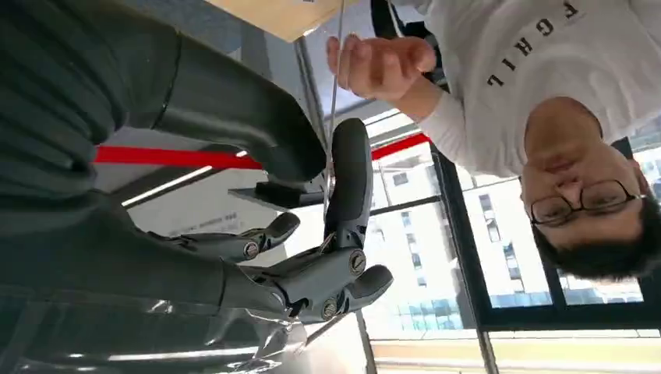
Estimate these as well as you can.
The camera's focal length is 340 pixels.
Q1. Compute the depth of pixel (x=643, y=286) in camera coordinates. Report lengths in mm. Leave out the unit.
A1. 2632

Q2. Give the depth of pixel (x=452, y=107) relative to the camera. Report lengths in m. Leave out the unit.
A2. 0.757

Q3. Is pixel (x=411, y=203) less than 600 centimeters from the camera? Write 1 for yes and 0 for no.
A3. 1

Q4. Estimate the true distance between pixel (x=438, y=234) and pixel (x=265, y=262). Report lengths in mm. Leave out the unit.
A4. 1833

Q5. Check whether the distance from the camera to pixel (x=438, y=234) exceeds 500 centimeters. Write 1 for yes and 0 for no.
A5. 0

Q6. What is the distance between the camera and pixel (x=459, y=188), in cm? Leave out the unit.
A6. 332.5

